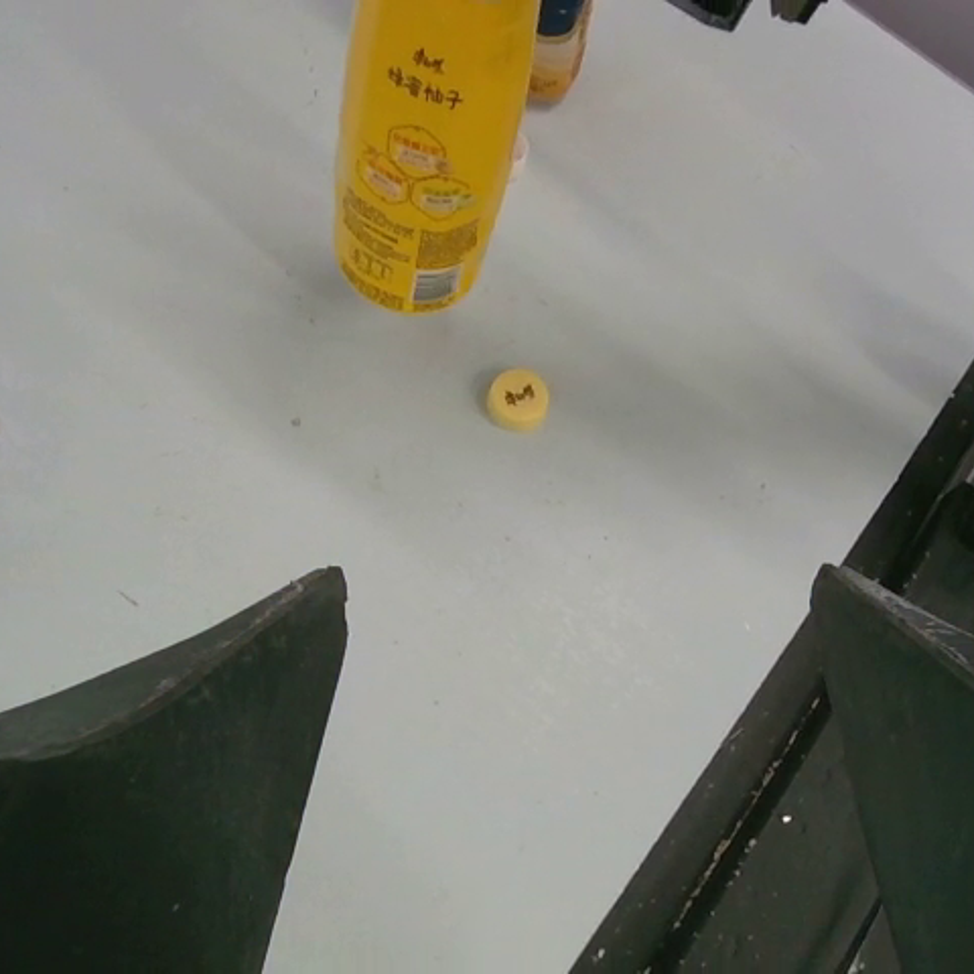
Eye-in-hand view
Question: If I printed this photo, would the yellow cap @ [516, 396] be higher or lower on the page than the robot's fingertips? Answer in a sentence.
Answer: In the photo, the yellow cap @ [516, 396] appears higher than the robot's fingertips.

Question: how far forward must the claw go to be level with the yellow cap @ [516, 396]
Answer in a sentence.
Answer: The remaining forward travel before the fingers are even with the yellow cap @ [516, 396] is 20.8 centimeters.

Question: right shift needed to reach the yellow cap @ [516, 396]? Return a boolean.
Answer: false

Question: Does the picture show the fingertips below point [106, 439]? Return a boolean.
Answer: True.

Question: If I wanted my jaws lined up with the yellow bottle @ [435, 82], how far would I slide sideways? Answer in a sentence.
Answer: The left/right displacement of the yellow bottle @ [435, 82] relative to the tool tip is 5.0 centimeters left.

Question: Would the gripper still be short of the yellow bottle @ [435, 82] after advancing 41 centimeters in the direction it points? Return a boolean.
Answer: false

